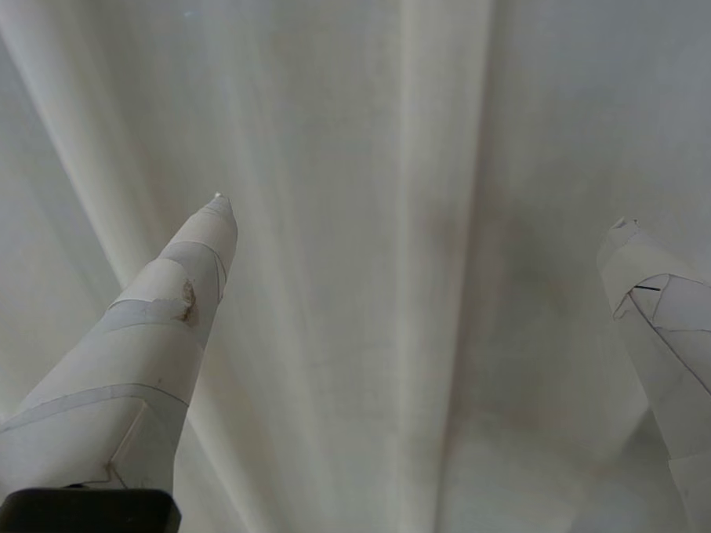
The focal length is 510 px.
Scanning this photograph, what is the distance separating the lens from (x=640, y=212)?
197mm

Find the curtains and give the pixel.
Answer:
(418, 142)

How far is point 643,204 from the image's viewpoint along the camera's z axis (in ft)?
0.64

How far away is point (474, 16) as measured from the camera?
15.9 centimetres

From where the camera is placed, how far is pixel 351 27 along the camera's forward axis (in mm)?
168

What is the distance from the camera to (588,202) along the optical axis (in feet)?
0.65

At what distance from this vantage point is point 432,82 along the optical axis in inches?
6.89

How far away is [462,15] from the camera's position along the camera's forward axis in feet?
0.52

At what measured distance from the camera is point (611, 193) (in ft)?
0.64
